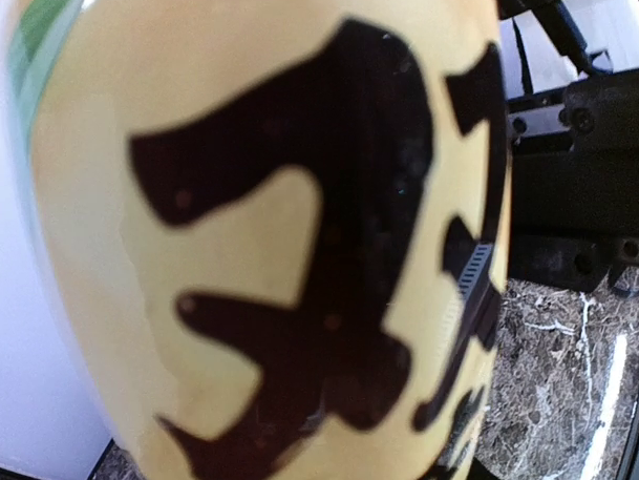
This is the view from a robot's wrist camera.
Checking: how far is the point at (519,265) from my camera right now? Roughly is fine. 12 centimeters
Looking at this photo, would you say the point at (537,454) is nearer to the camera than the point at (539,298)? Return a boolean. true
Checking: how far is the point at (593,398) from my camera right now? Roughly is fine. 31 centimeters
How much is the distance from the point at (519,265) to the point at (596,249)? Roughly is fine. 3 centimeters
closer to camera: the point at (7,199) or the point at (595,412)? the point at (595,412)
